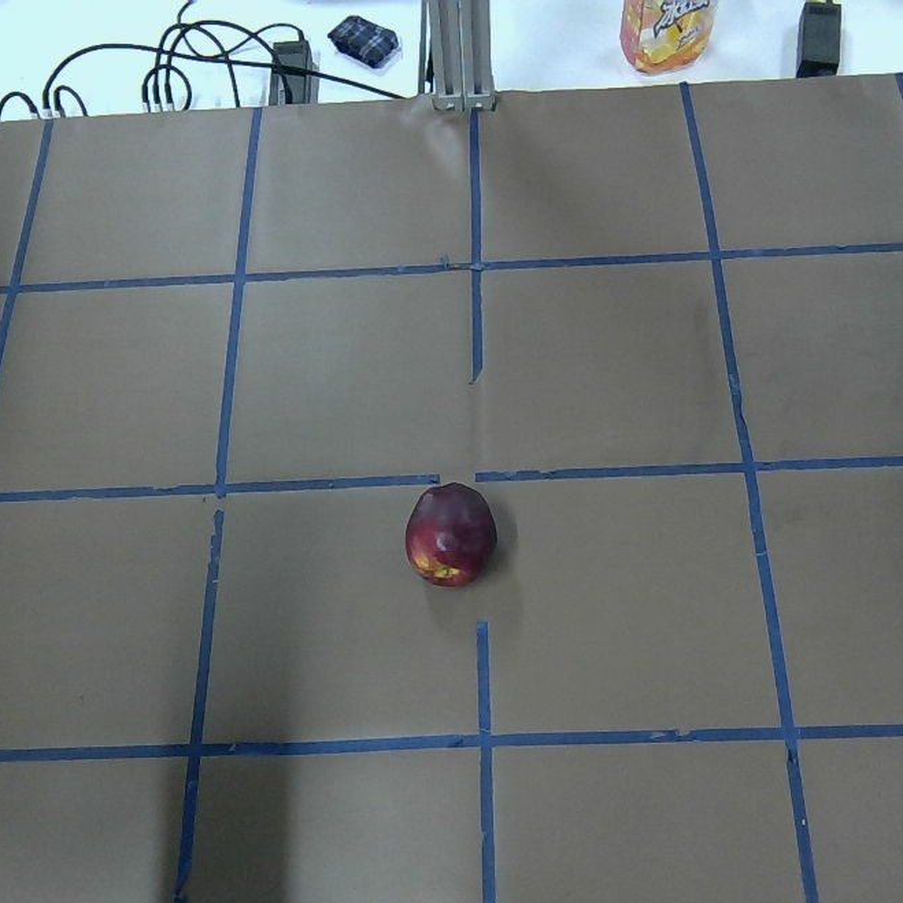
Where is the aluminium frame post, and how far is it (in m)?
(456, 32), 0.974 m
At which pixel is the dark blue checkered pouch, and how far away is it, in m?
(372, 44), 1.210 m
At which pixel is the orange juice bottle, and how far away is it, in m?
(655, 36), 1.147 m
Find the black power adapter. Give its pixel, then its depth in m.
(303, 88), 1.160 m
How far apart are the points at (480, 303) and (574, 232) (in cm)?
12.9
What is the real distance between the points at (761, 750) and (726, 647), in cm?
8.6
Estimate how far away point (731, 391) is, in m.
0.907
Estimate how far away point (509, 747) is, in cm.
77.9
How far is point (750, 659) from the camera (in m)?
0.802
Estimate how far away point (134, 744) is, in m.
0.799
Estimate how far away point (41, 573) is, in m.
0.868
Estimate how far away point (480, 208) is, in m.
1.010
